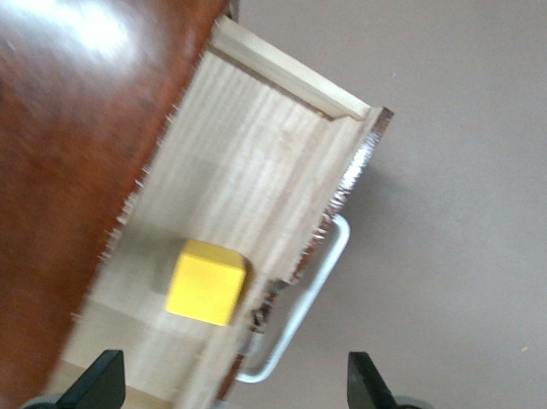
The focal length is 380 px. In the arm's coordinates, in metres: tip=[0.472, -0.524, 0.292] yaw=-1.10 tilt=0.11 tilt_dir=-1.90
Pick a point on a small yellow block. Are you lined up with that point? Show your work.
Small yellow block: pixel (210, 272)
Spot straight below the gripper: (233, 283)
Gap right in the image ≈ -0.018 m
Gap up in the image ≈ 0.009 m
Image right, in the arm's axes = (cos(yaw), sin(yaw)) = (cos(-1.10), sin(-1.10)) = (0.454, -0.891)
Image up, in the arm's axes = (-sin(yaw), cos(yaw)) = (0.891, 0.454)
Move = gap right × image right + gap up × image up = -0.018 × (0.454, -0.891) + 0.009 × (0.891, 0.454) = (0.000, 0.020) m
New position = tip + move = (0.472, -0.524) + (0.000, 0.020) = (0.472, -0.504) m
Distance to move = √(0.000² + 0.020²) = 0.02000 m
Lined up (within 0.02 m)? 0.02000 ≥ 0.02, so no
